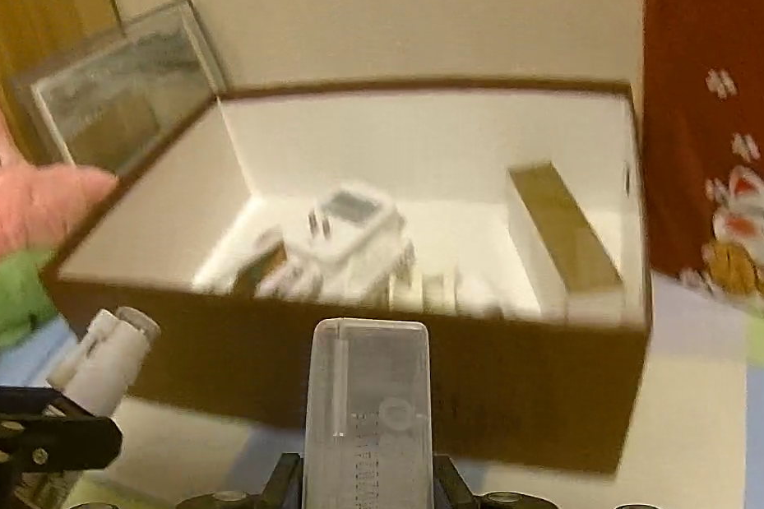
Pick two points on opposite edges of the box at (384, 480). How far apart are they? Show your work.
Physical span ≈ 2.6 cm
Opposite edges: (303, 478), (432, 482)
Span in the image = √((432 - 303)² + (482 - 478)²) = 129 px
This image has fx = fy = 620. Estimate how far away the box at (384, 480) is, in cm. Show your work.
Depth = focal length × physical span / span in the image = 620 × 2.6 / 129 = 12.5 cm
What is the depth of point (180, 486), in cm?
35.8
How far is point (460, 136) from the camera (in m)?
0.456
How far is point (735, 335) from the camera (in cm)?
35.7
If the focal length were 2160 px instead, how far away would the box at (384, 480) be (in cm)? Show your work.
Depth = focal length × physical span / span in the image = 2160 × 2.6 / 129 = 43.5 cm
